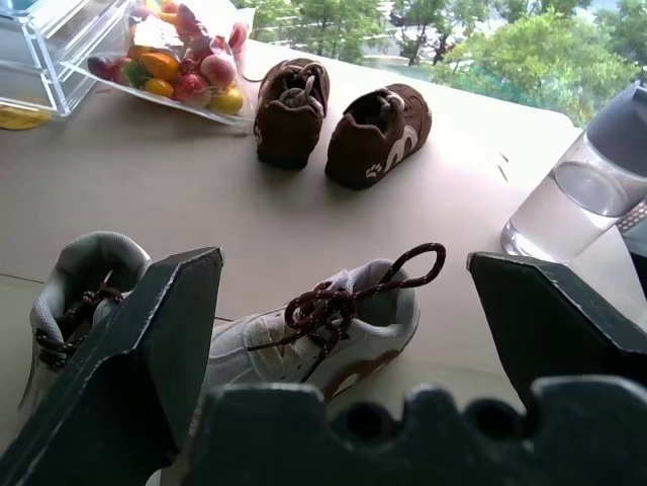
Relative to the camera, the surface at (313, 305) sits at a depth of 21 cm.
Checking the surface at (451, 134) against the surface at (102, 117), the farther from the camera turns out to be the surface at (451, 134).
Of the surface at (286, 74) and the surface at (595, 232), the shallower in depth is the surface at (595, 232).
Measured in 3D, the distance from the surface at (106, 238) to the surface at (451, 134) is 41 cm.
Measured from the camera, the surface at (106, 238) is 23 cm away.
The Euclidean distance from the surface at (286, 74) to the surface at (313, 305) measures 26 cm.
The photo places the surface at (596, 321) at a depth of 6 cm.
